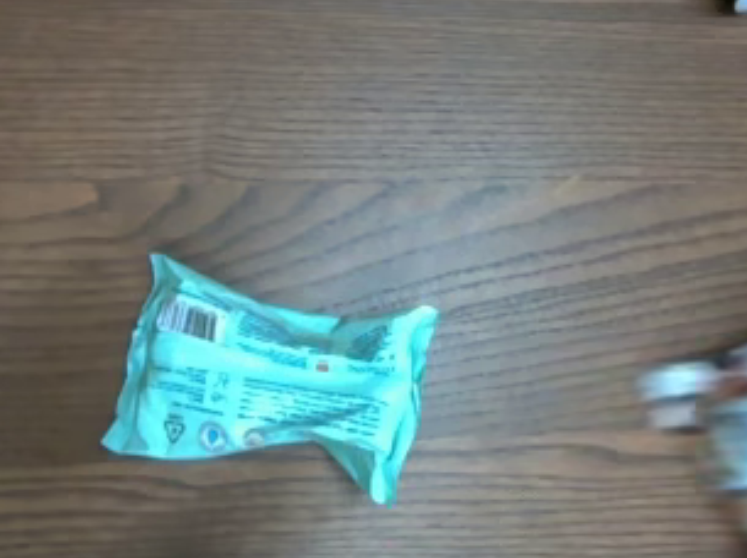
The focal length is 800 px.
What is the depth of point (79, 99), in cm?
35.3
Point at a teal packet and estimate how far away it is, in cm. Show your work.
Position in the image: (253, 375)
Opposite edges: (130, 352), (418, 408)
Span in the image = √((418 - 130)² + (408 - 352)²) = 293 px
Physical span ≈ 12.3 cm
Depth = focal length × physical span / span in the image = 800 × 12.3 / 293 = 33.6 cm
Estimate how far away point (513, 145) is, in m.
0.383
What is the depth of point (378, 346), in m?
0.335
